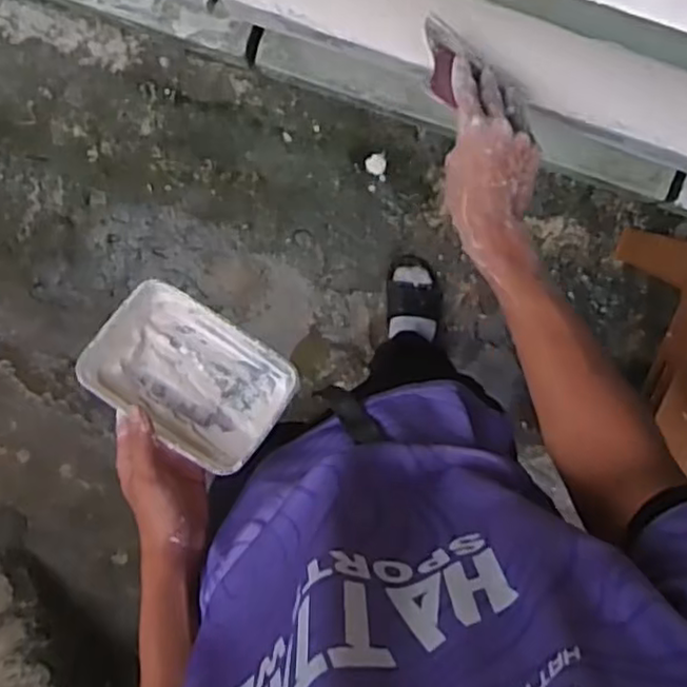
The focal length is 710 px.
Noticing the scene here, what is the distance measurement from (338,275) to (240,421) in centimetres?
93.1

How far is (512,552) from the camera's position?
38.4 cm

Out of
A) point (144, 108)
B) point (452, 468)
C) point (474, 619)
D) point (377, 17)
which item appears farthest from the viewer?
point (144, 108)

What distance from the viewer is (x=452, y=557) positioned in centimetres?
40.9

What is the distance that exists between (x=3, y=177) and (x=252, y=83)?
569 mm

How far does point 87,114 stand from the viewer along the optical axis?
1.475 metres

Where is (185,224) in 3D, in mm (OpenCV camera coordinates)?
(-338, -254, 1528)

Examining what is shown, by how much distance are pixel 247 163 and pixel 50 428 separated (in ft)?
2.389

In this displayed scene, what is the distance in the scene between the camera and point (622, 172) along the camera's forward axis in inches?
39.01

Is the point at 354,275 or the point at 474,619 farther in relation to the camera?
the point at 354,275

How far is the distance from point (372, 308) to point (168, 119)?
578 mm

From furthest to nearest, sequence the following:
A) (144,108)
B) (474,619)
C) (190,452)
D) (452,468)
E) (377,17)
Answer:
(144,108)
(377,17)
(190,452)
(452,468)
(474,619)

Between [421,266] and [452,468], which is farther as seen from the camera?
[421,266]

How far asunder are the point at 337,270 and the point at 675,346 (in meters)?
0.698

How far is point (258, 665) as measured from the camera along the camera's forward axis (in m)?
0.418

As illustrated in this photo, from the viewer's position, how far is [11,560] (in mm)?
1545

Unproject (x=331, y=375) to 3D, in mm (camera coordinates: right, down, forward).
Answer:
(-26, 70, 1543)

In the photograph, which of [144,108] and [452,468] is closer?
[452,468]

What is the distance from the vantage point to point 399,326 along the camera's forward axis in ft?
4.846

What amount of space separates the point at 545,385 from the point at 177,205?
3.773 feet

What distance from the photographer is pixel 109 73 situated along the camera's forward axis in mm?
1452

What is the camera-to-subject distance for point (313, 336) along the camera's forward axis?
155.5 cm

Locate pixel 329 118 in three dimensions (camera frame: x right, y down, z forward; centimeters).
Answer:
(-2.9, -46.3, 146.7)
